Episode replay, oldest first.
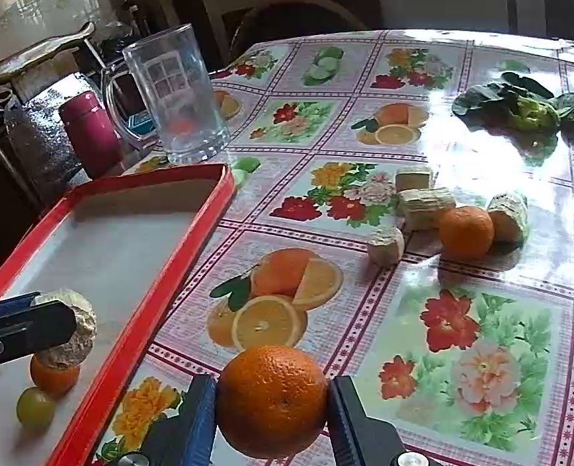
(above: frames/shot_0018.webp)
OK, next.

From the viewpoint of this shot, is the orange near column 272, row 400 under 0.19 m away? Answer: yes
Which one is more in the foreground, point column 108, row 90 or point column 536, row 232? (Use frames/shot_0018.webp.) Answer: point column 536, row 232
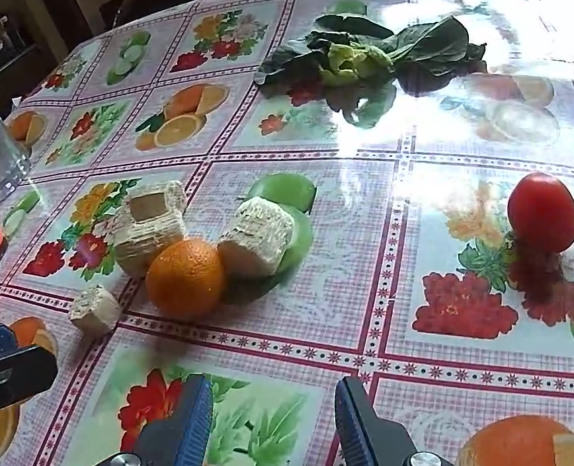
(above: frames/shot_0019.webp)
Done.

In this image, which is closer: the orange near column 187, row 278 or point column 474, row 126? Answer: the orange near column 187, row 278
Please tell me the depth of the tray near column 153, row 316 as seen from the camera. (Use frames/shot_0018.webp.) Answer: 0.242 m
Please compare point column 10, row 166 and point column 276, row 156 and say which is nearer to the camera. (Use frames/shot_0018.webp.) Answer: point column 276, row 156
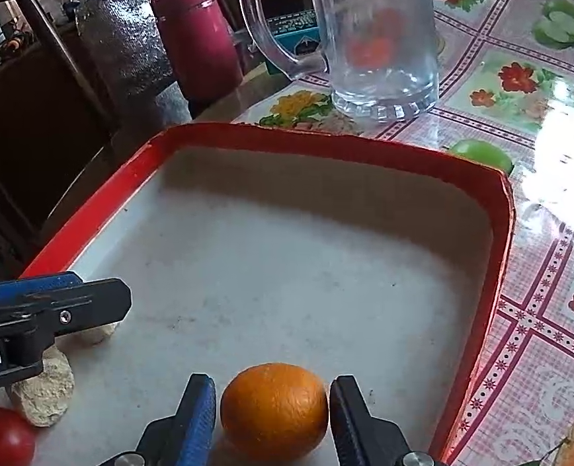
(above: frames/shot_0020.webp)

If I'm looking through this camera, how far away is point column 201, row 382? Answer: 0.109 m
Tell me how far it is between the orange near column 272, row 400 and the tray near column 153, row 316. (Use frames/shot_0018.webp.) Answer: 0.158 m
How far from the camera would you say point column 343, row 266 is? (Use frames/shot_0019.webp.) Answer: 0.175 m
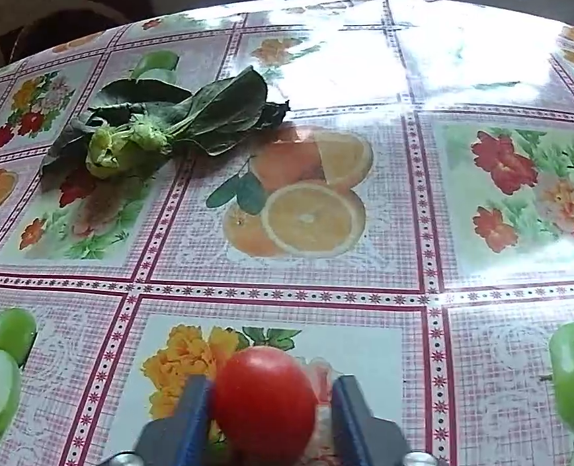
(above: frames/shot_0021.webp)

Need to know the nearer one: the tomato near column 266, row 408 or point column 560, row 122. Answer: the tomato near column 266, row 408
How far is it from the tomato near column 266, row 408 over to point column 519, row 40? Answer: 0.331 m
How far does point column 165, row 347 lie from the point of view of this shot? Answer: 0.146 m
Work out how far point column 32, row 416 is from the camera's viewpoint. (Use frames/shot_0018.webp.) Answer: 0.189 m
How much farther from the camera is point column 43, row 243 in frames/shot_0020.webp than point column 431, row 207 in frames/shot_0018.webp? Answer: 0.058 m
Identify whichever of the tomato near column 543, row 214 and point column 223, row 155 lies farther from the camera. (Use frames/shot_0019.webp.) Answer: point column 223, row 155
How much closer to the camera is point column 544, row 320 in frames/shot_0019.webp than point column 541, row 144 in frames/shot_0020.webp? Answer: 0.084 m
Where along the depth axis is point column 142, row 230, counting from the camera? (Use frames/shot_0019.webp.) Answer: 0.189 m
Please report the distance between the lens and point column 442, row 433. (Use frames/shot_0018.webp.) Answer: 0.158 m
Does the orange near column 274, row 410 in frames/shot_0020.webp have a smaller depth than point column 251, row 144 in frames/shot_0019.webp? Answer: yes
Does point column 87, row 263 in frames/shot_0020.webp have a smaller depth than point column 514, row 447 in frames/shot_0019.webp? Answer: no
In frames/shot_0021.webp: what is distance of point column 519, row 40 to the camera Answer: 0.267 m
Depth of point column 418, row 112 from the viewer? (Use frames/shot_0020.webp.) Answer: 0.261 m
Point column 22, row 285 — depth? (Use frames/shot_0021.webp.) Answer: 0.182 m
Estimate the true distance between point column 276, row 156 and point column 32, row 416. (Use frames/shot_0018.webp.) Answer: 0.322 m
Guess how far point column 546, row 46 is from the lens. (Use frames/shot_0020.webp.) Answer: 0.274 m
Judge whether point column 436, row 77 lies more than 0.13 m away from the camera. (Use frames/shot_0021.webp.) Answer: yes
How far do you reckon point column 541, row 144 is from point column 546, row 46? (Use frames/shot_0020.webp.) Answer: 0.139 m
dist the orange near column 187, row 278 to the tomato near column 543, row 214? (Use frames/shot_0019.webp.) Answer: 0.147 m
